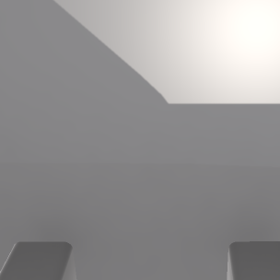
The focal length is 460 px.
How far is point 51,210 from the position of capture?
112mm

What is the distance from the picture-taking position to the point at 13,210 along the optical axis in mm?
113

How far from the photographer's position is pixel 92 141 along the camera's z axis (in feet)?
0.339

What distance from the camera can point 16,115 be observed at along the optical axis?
0.336ft

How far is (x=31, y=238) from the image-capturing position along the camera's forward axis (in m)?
0.116

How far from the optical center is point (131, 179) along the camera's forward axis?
0.106 m

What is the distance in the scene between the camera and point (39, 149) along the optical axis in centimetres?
10.5

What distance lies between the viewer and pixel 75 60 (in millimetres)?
96
